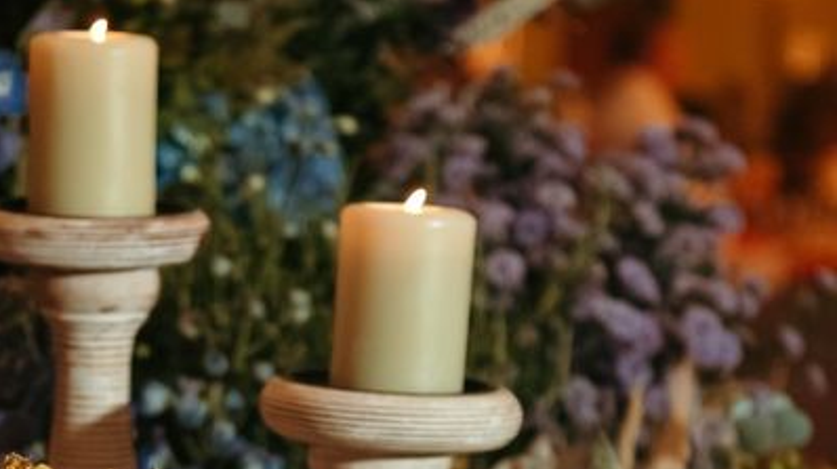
Operator: What's the distance to the white wooden candle holder at (89, 335) from the camera position?
a. 2.1 m b. 4.0 m c. 0.5 m d. 1.1 m
Robot: a
Operator: Test: the ivory pillar candle at (402, 297) width greater than 0.06 m?
a. No b. Yes
Robot: b
Operator: Let me know the length of the ivory pillar candle at (402, 297).
a. 0.2 m b. 0.1 m
Robot: b
